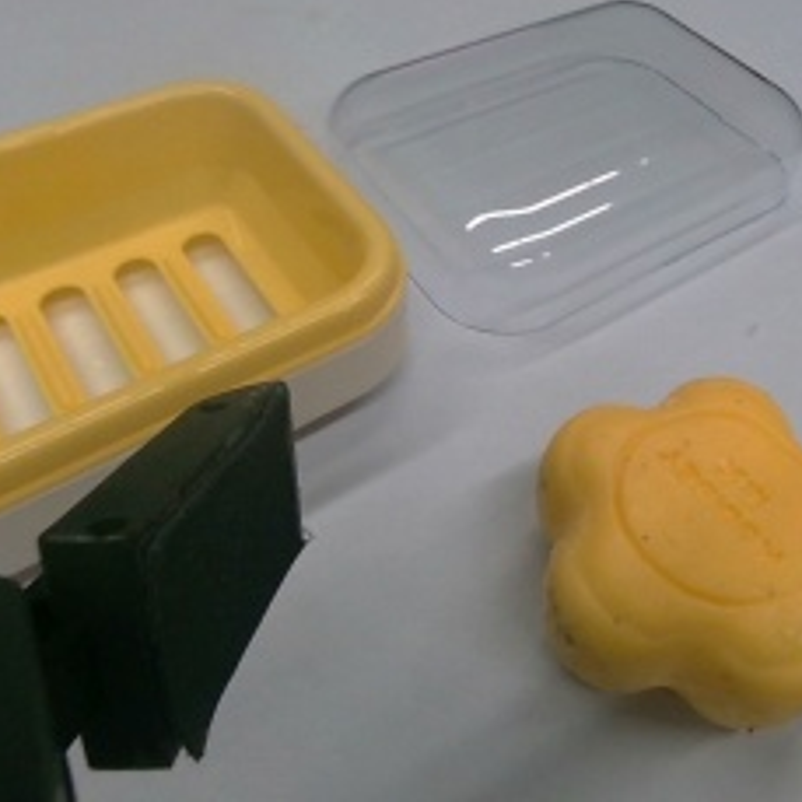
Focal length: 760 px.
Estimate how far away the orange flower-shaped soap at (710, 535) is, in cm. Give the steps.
Real size ~ 6.3 cm
Opposite edges: (701, 379), (722, 725)
Size in pixels = sqrt((722 - 701)**2 + (725 - 379)**2) = 347 px
Depth = focal length * real size / size in pixels = 760 * 6.3 / 347 = 13.8 cm
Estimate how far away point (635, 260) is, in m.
0.216
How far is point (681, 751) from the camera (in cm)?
13.8
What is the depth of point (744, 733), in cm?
14.1
